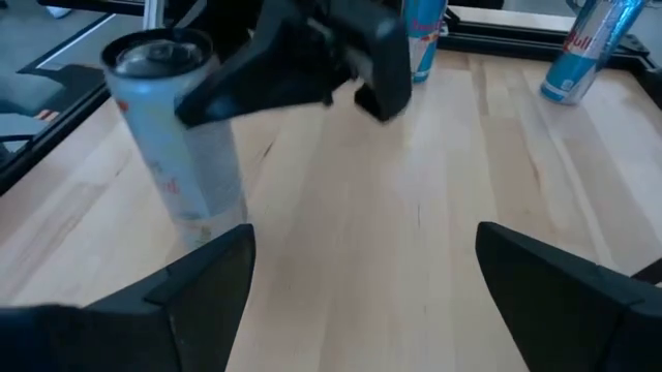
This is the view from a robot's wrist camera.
<question>Which way could the canned beverage at (607, 16) slide in the image and risk hitting the can at (426, 26), right or left?
A. right
B. left</question>
<answer>B. left</answer>
<question>If the arm on the image's right takes whichever of the two is further right, which does it take, the canned beverage at (607, 16) or the can at (426, 26)?
A. the can
B. the canned beverage</question>
<answer>B. the canned beverage</answer>
